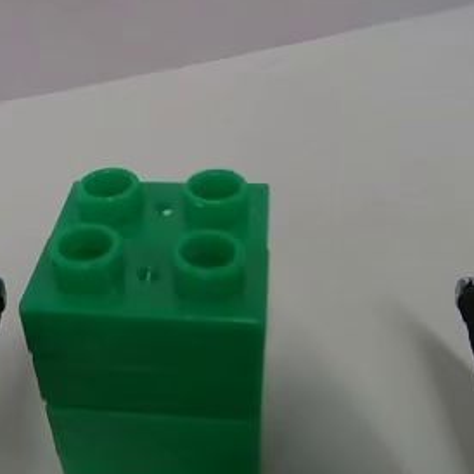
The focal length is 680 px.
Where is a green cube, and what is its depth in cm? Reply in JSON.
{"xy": [153, 334], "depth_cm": 8.3}
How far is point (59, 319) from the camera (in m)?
0.08
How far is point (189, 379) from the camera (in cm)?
8.8
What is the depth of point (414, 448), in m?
0.11
